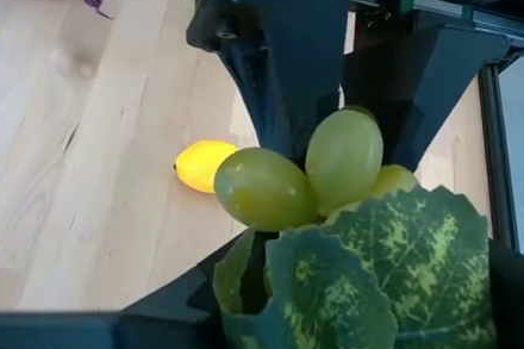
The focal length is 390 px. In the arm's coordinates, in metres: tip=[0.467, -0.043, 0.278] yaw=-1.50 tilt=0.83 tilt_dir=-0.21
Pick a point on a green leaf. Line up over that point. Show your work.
Green leaf: pixel (370, 274)
Spot straight below the gripper: (347, 242)
Error right in the picture: about -0.010 m, after correcting for the viewing angle (in raw pixels, the point is right of the landing spot)
Error up in the picture: about -0.016 m
Picture right, in the arm's axes = (cos(yaw), sin(yaw)) = (cos(-1.50), sin(-1.50)) = (0.071, -0.997)
Picture up, in the arm's axes = (-sin(yaw), cos(yaw)) = (0.997, 0.071)
Move = error right * picture right + error up * picture up = -0.010 * (0.071, -0.997) + (-0.016) * (0.997, 0.071) = (-0.017, 0.009) m
Target = tip + move = (0.467, -0.043) + (-0.017, 0.009) = (0.450, -0.034) m
Distance to move = sqrt((-0.017)^2 + 0.009^2) = 0.019 m
Already lined up (within 0.02 m)? 0.019 < 0.02, so yes
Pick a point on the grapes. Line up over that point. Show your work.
Grapes: pixel (340, 159)
Spot straight below the gripper: (347, 242)
Error right in the picture: about -0.011 m
Error up in the picture: about 0.013 m
Picture right, in the arm's axes = (cos(yaw), sin(yaw)) = (cos(-1.50), sin(-1.50)) = (0.071, -0.997)
Picture up, in the arm's axes = (-sin(yaw), cos(yaw)) = (0.997, 0.071)
Move = error right * picture right + error up * picture up = -0.011 * (0.071, -0.997) + 0.013 * (0.997, 0.071) = (0.012, 0.012) m
Target = tip + move = (0.467, -0.043) + (0.012, 0.012) = (0.479, -0.031) m
Distance to move = sqrt(0.012^2 + 0.012^2) = 0.017 m
Already lined up (within 0.02 m)? 0.017 < 0.02, so yes
